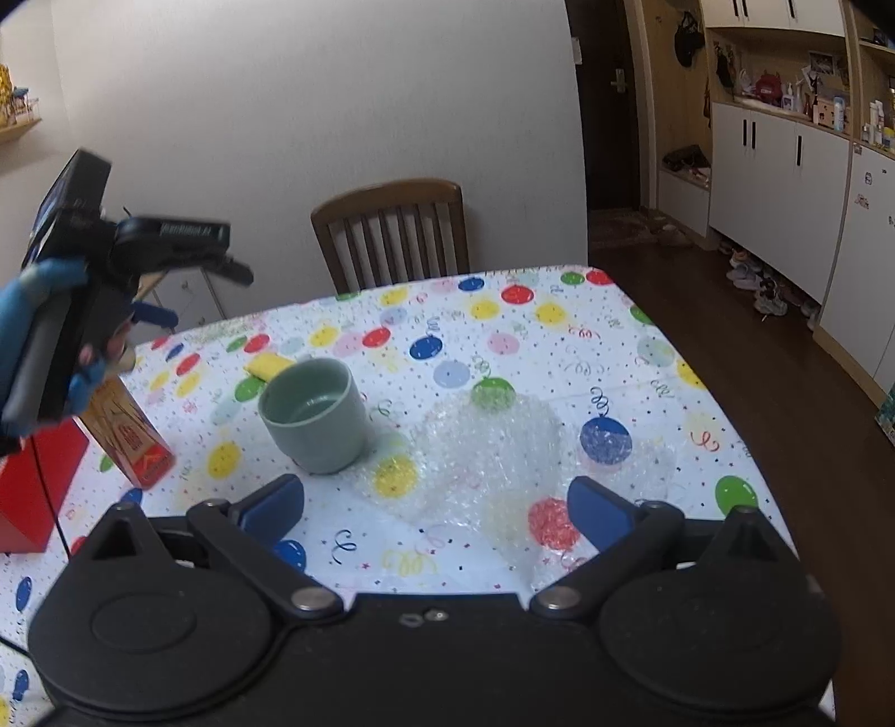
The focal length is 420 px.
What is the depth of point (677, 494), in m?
0.280
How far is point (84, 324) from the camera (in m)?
0.192
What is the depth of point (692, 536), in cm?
7.5
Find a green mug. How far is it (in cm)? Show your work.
Position in the image: (300, 400)
Opposite edges: (271, 435), (361, 399)
Span in pixels = sqrt((361 - 271)**2 + (435 - 399)**2) = 97 px
True span ~ 8.1 cm
Depth = focal length * true span / span in pixels = 420 * 8.1 / 97 = 35.1 cm
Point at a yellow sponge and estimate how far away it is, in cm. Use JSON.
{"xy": [265, 364], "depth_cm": 49.3}
